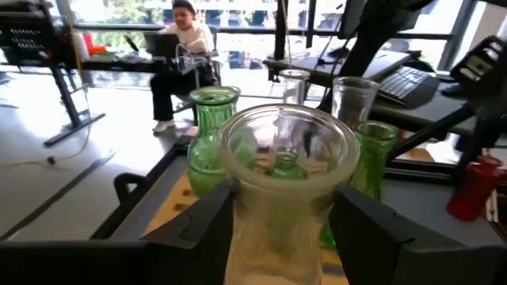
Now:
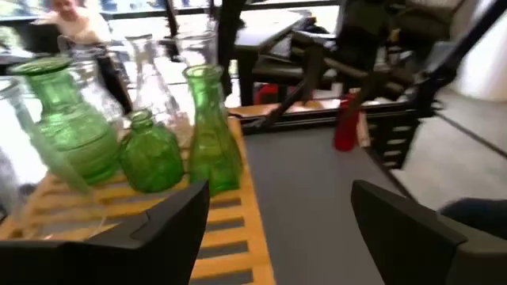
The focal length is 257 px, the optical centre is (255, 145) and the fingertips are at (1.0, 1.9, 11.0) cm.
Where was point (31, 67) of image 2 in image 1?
[206, 96]
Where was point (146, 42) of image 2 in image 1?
[299, 82]
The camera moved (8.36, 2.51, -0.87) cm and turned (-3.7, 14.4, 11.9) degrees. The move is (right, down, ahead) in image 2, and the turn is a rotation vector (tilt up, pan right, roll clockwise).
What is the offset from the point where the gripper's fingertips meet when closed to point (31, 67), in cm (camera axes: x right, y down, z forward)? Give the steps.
Same point in image 1: (206, 96)
Lens distortion: small
With the camera's turn undone = (206, 96) rotated by (3.7, -14.4, -11.9) degrees = (121, 93)
Parallax in x = 121 - 31 = 90 px
Pixels from centre = 121 - 255 = -134 px
Depth = (focal length * move right - pixels from centre * move ahead) / parallax = (257 * 8.36 - (-134) * (-0.87)) / 90 = (2148.52 - 116.58) / 90 = 2031.94 / 90 = 22.6 cm
Right of the camera ~ -20.0 cm
Down from the camera ~ -6.9 cm
Offset = (right, down, depth) - fingertips = (-20.0, -6.9, 22.6) - (1.0, 1.9, 11.0) = (-21.0, -8.8, 11.6) cm
Between the fingers? no
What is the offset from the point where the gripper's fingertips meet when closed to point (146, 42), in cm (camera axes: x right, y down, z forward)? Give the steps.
Same point in image 1: (299, 82)
Lens distortion: small
With the camera's turn undone = (299, 82) rotated by (3.7, -14.4, -11.9) degrees = (219, 63)
Parallax in x = 219 - 146 = 73 px
Pixels from centre = 219 - 255 = -36 px
Depth = (focal length * move right - pixels from centre * move ahead) / parallax = (257 * 8.36 - (-36) * (-0.87)) / 73 = (2148.52 - 31.32) / 73 = 2117.2 / 73 = 29.0 cm
Right of the camera = (x - centre x) * depth / focal length = (146 - 255) * 29.0 / 257 = -12.3 cm
Down from the camera = (y - centre y) * depth / focal length = (42 - 145) * 29.0 / 257 = -11.6 cm
Offset = (right, down, depth) - fingertips = (-12.3, -11.6, 29.0) - (1.0, 1.9, 11.0) = (-13.3, -13.5, 18.0) cm
Between the fingers? no
